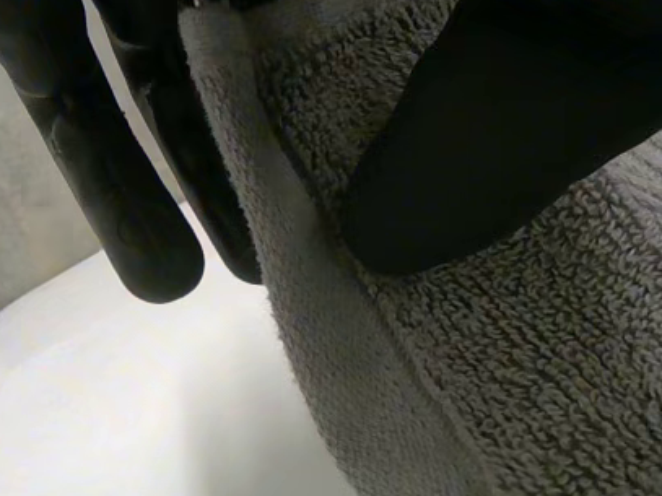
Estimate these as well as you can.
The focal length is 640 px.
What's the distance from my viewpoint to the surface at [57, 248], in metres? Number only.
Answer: 0.542
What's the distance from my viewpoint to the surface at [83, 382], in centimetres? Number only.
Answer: 33.9
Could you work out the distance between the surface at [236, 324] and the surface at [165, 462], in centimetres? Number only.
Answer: 8.6
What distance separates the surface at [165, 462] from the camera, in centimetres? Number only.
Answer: 24.0
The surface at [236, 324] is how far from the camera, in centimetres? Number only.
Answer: 31.2
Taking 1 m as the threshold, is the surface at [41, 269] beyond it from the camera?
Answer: nope
